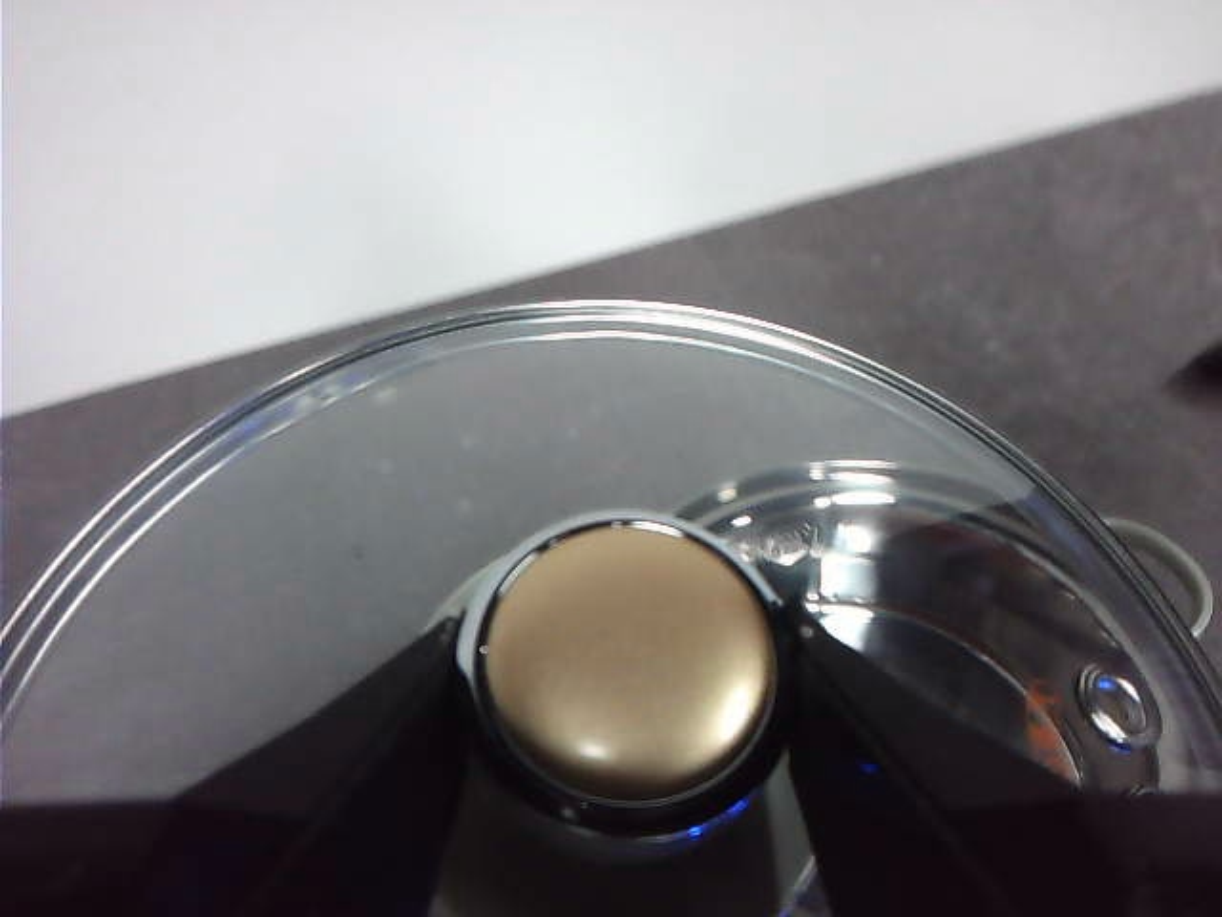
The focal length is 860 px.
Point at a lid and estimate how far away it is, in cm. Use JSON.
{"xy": [294, 543], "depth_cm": 17.8}
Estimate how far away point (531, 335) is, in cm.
19.6
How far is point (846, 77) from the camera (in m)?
0.81
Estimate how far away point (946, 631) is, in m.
0.18
